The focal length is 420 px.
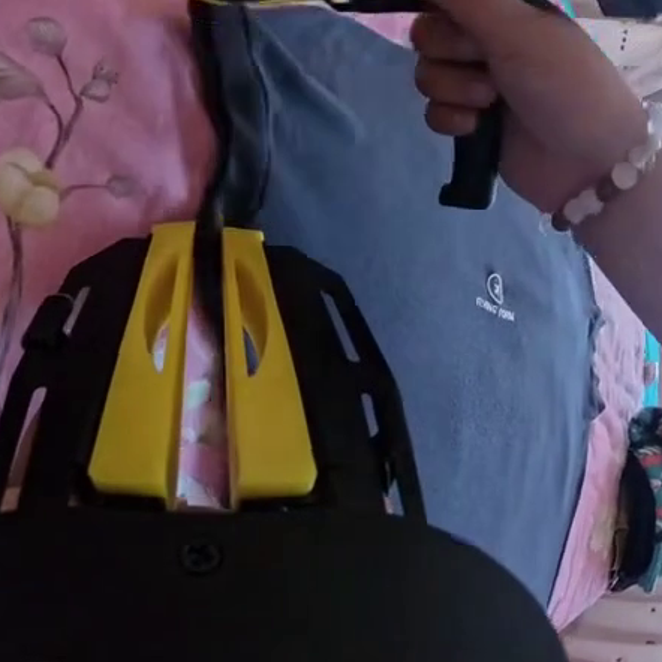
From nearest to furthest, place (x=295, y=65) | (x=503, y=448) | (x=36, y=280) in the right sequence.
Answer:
1. (x=36, y=280)
2. (x=295, y=65)
3. (x=503, y=448)

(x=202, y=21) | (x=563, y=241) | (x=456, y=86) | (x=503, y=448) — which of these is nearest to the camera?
(x=456, y=86)

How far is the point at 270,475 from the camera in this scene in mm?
69

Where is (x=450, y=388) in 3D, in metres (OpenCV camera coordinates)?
(0.096, 0.048, 0.342)

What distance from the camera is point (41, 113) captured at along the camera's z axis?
0.131m

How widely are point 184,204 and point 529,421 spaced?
16.26 inches

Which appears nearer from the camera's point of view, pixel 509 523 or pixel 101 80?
pixel 101 80

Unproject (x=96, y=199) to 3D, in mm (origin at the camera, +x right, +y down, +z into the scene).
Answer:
(-97, -52, 150)

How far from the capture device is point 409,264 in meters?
0.317

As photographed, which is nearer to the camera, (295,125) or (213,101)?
(213,101)

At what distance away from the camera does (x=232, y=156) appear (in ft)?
0.656

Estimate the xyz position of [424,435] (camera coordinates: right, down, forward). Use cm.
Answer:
(6.9, 7.7, 31.2)

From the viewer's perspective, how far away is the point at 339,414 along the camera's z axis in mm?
80

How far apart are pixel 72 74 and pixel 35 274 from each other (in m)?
0.097

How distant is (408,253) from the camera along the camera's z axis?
31.6 cm

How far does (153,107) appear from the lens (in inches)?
6.69

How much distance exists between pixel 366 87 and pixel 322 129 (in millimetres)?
76

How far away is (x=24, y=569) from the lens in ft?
0.142

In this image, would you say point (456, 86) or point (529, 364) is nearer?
point (456, 86)

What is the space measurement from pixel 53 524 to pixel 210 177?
18.1 centimetres

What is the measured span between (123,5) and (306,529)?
0.243 meters

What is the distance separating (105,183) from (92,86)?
1.99 inches

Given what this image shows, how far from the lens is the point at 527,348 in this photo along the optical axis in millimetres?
454
